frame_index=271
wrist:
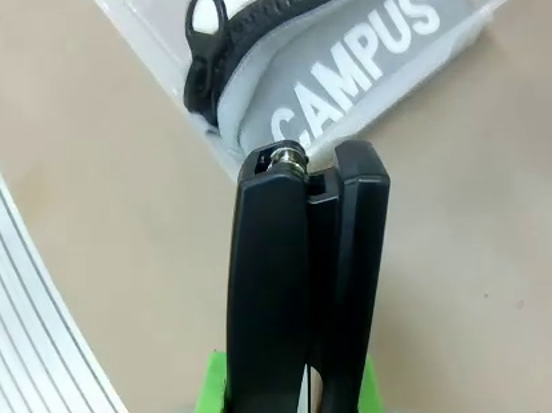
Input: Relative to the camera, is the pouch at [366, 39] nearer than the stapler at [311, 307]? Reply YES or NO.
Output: NO
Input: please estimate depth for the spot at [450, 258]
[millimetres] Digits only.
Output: 314
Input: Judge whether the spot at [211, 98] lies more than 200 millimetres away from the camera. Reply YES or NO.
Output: YES
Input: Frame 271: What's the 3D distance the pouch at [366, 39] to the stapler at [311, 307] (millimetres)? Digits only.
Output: 230
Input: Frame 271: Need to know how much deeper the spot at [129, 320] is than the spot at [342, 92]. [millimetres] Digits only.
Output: 67
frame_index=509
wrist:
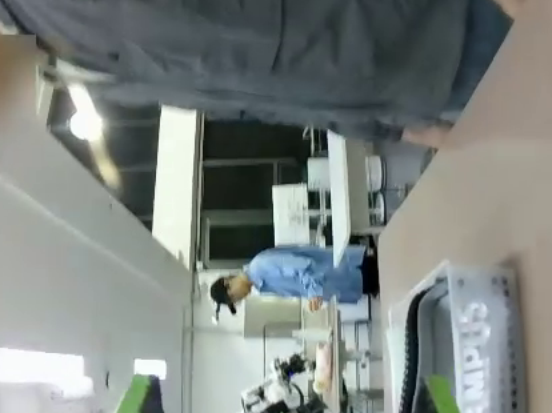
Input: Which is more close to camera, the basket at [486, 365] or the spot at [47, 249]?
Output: basket at [486, 365]
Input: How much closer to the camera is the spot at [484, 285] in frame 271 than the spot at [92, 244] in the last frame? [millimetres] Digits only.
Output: 3152
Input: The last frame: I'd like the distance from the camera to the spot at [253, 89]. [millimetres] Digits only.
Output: 586
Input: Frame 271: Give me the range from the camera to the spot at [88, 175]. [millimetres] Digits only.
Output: 384
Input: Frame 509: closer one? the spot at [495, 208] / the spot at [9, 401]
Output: spot at [495, 208]
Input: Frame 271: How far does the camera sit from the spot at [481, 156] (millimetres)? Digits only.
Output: 318
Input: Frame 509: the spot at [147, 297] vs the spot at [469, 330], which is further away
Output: spot at [147, 297]
